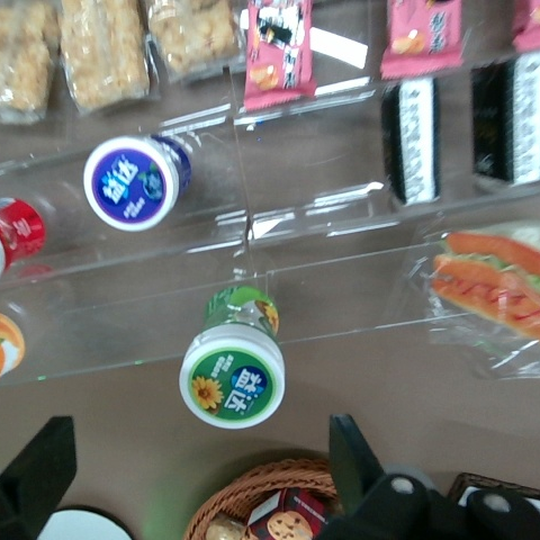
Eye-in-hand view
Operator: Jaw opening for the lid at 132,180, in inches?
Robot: Approximately 2.2 in
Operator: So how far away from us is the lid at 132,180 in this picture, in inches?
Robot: Approximately 10.0 in
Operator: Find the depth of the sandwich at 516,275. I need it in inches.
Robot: Approximately 8.8 in
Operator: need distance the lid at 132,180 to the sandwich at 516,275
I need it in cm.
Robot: Approximately 21.6 cm
